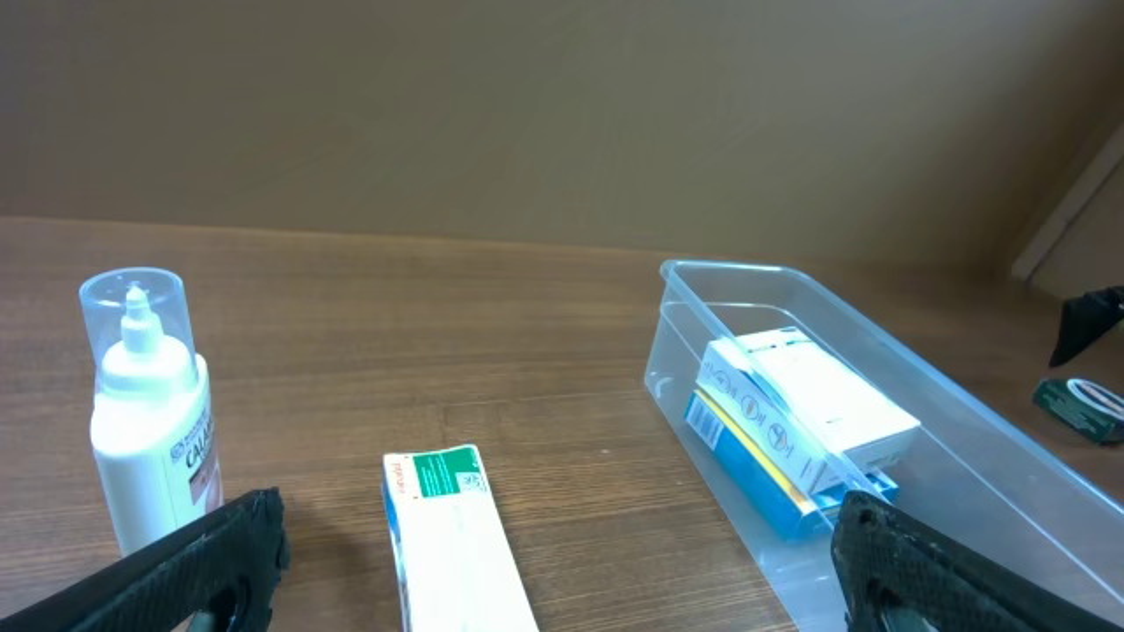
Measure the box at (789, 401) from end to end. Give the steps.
Physical size ~ 12.1 cm
Edges: (714, 343), (878, 470)
Apparent size = sqrt((878 - 714)**2 + (470 - 343)**2) = 207 px
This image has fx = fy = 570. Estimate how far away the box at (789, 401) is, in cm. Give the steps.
Depth = focal length * physical size / apparent size = 570 * 12.1 / 207 = 33.3 cm
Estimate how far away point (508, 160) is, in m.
0.586
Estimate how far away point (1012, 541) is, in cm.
30.3
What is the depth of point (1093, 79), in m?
0.750
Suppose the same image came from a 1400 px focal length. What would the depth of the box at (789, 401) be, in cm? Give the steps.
Depth = focal length * physical size / apparent size = 1400 * 12.1 / 207 = 81.8 cm
